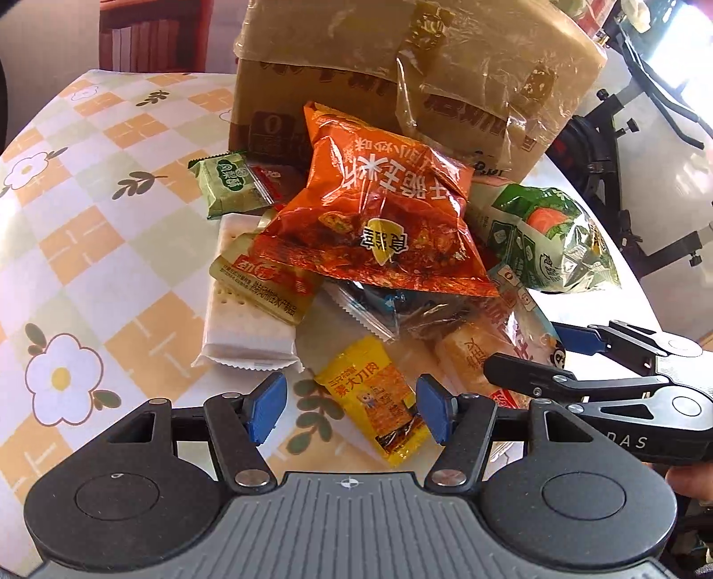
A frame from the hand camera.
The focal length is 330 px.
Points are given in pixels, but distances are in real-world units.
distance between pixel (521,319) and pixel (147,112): 15.6 inches.
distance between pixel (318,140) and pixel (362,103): 3.1 inches.
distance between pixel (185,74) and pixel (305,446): 18.7 inches.
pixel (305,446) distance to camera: 6.3 inches.
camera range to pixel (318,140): 7.0 inches.
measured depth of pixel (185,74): 13.4 inches.
